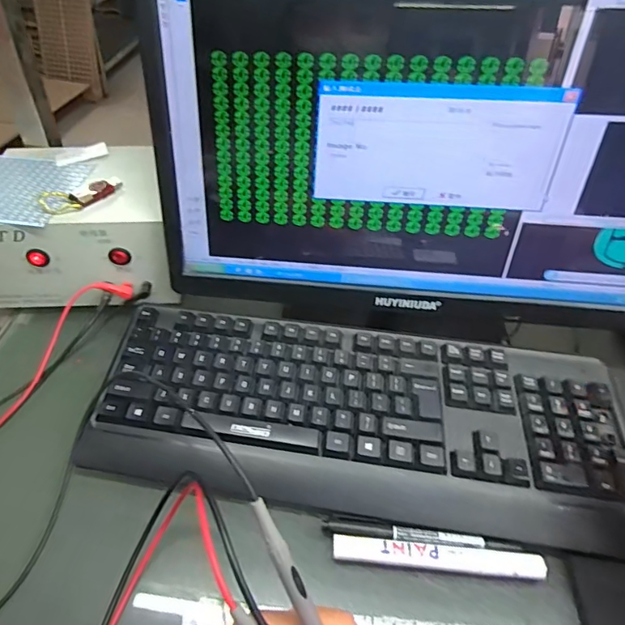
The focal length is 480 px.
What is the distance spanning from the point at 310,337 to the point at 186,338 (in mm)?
116

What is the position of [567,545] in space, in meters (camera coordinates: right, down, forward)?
(0.179, 0.163, 0.386)

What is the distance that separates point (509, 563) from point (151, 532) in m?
0.25

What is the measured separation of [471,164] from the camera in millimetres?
371

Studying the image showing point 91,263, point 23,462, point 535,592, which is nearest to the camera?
point 535,592

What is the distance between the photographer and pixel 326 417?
41.1cm

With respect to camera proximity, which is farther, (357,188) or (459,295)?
(459,295)

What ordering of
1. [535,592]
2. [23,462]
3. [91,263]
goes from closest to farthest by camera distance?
[535,592]
[23,462]
[91,263]

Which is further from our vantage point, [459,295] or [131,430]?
[459,295]

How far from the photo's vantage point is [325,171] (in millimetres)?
379

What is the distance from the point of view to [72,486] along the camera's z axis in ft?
1.25

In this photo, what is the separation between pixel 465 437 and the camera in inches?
16.21

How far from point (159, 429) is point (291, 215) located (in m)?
0.21

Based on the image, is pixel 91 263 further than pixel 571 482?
Yes

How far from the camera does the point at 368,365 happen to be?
439 mm

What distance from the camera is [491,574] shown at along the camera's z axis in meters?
0.37

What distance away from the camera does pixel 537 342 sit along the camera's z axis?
0.52 m

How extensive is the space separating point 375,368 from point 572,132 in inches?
9.29

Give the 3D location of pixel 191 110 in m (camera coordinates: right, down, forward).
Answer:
(-0.095, -0.158, 0.353)

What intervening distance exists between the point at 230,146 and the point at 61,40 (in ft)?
7.75

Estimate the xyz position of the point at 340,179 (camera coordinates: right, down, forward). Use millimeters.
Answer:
(21, -109, 383)

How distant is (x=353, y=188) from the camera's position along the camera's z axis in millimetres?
387

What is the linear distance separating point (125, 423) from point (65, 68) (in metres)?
2.39
